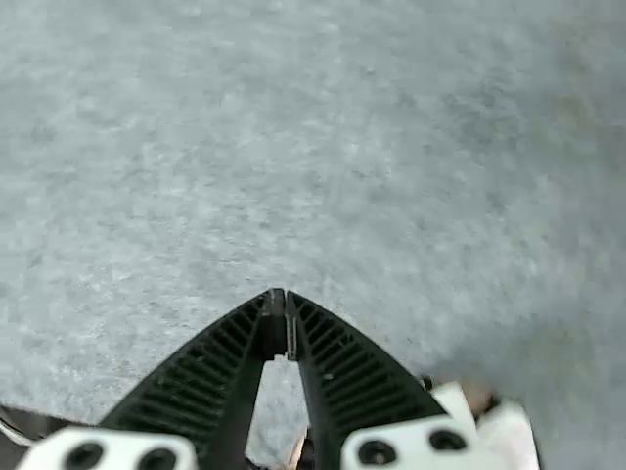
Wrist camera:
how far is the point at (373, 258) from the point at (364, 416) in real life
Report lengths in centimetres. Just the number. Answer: 15.1
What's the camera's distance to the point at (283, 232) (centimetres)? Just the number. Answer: 23.3
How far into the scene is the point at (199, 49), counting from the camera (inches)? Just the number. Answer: 8.4
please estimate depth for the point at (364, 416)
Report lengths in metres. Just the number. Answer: 0.085
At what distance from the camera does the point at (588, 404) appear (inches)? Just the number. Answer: 9.5
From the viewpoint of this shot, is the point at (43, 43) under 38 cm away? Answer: yes
